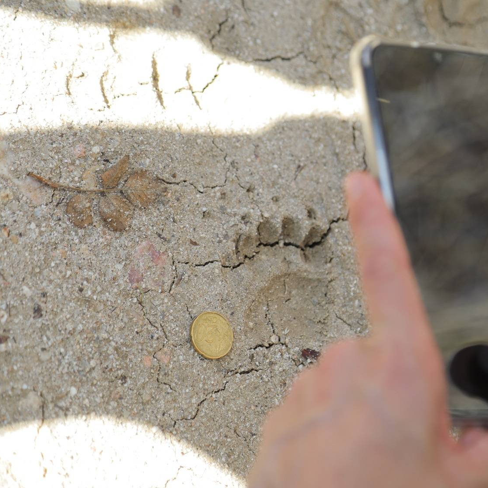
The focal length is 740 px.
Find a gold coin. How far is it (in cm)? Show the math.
Pixel: (211, 335)
Opposite edges: (203, 312), (219, 357)
Apparent span = √((219 - 203)² + (357 - 312)²) = 48 px
True span ≈ 2.4 cm
Distance from the camera = focal length · true span / apparent span = 740 · 2.4 / 48 = 37.0 cm
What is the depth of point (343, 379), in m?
0.23
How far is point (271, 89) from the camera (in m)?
0.41
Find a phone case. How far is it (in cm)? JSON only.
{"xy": [388, 193], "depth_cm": 27.0}
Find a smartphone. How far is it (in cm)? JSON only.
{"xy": [462, 212], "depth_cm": 28.7}
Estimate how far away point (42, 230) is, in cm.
34.2
